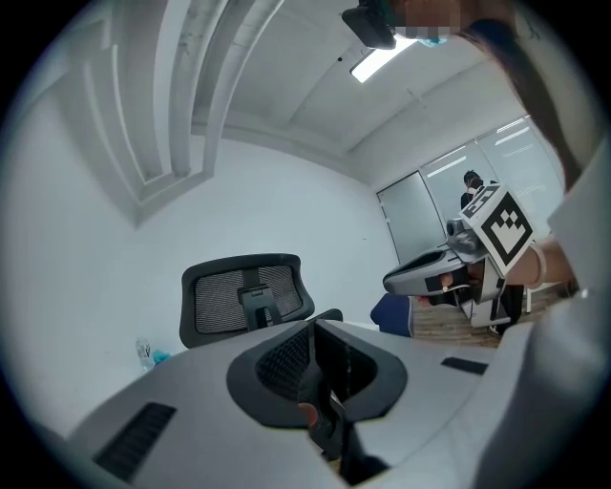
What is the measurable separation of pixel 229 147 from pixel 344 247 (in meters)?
1.590

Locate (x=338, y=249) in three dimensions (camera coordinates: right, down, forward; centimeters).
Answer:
(33.4, 4.9, 150.9)

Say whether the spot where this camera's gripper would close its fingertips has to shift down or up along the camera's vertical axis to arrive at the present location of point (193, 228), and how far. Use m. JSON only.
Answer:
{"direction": "up", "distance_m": 0.164}

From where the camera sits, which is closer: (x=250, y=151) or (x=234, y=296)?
(x=234, y=296)

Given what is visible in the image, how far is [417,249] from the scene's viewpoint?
6.926ft

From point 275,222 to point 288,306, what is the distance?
939mm

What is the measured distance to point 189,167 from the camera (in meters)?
0.849

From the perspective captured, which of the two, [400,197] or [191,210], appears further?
[400,197]

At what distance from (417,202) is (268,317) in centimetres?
277.4

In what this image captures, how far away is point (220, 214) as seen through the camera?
3.118 ft

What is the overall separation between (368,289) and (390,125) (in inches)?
115.55

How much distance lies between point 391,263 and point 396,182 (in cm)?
145.8

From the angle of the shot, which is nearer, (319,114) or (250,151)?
(250,151)

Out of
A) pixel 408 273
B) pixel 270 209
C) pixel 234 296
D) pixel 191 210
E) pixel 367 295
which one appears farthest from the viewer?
pixel 367 295

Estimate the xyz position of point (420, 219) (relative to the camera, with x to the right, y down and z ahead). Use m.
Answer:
(1.901, -0.437, 2.033)

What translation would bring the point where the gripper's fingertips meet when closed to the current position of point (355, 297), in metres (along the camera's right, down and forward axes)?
(0.502, 0.497, 1.312)

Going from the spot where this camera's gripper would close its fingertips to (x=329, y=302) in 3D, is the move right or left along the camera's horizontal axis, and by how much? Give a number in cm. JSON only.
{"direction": "right", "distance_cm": 19.5}

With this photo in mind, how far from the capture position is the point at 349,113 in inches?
73.51

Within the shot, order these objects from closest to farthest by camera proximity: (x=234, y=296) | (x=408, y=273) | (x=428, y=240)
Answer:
(x=408, y=273)
(x=234, y=296)
(x=428, y=240)

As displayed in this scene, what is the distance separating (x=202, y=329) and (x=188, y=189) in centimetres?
110.3

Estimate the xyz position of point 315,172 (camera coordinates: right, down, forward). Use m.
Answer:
(0.111, -0.946, 1.750)

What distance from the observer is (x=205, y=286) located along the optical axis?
0.240 m

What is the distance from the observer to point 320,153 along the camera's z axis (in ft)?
6.984

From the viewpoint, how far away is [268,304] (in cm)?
24.3

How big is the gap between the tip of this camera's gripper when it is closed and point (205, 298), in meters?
0.249

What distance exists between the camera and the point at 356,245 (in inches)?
67.51

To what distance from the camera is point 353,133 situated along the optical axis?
89.25 inches
